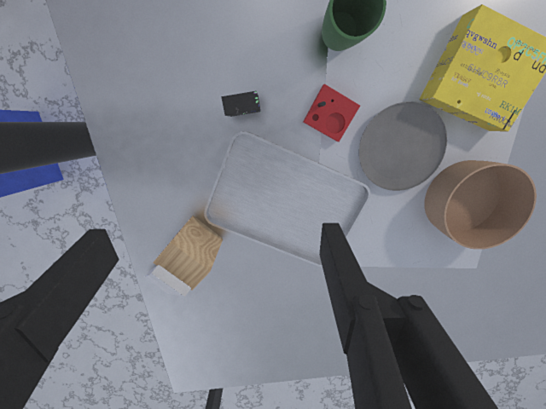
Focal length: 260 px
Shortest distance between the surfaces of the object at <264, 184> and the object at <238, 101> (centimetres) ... 2.3
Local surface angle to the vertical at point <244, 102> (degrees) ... 90
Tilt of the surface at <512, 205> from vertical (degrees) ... 3
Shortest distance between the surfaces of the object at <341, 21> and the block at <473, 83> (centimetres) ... 11.7
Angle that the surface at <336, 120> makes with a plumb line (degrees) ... 90
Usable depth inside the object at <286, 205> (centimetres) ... 1.5
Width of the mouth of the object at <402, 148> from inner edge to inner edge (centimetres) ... 13.0
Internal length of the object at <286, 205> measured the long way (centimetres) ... 22.3
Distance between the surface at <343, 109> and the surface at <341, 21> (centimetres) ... 11.2
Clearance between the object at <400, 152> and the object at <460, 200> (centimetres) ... 1.2
